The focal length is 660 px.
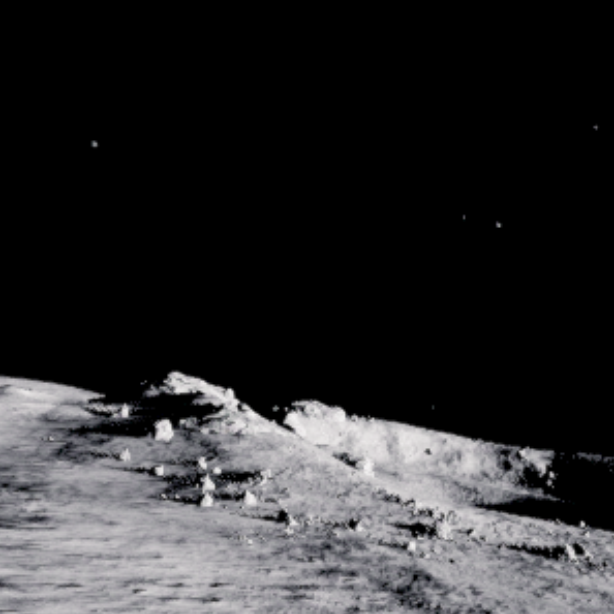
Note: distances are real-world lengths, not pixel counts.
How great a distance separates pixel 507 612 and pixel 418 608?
484 centimetres

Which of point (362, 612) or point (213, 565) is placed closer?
point (362, 612)

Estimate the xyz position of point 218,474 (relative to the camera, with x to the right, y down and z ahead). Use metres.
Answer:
(-9.65, 18.93, 72.37)

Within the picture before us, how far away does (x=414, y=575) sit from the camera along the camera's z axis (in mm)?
31892

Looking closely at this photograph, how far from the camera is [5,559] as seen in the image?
18.5 m

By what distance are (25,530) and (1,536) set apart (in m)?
3.70

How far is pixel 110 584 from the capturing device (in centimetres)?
1759

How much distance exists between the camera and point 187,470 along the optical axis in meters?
72.4

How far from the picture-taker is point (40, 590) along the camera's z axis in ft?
49.7

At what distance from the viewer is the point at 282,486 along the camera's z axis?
228 ft

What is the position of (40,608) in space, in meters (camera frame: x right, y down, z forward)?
(-5.44, 6.28, 13.45)

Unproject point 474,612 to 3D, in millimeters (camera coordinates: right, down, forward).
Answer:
(6311, 11610, 24004)

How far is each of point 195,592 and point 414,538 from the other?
36.4m

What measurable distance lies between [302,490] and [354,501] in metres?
5.56

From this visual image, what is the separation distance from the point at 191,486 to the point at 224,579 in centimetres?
4251

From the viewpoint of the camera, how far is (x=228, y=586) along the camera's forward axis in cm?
2089

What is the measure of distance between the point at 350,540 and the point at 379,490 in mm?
36497

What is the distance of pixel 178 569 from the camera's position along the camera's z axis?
2261cm

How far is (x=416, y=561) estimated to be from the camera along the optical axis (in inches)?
1501
